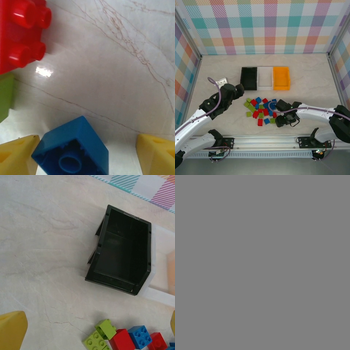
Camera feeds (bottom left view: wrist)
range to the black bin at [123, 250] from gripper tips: 31.9cm.
